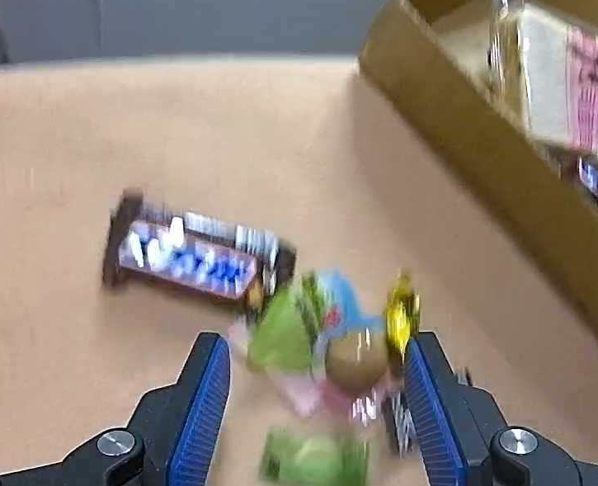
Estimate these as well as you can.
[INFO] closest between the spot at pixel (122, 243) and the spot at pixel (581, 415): the spot at pixel (122, 243)
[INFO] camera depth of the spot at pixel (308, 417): 209 millimeters
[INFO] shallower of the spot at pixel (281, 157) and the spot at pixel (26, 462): the spot at pixel (26, 462)
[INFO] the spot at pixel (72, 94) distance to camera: 229 millimeters
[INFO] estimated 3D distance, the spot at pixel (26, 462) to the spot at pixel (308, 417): 123 millimeters
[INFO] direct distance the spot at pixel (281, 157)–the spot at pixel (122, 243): 90 millimeters
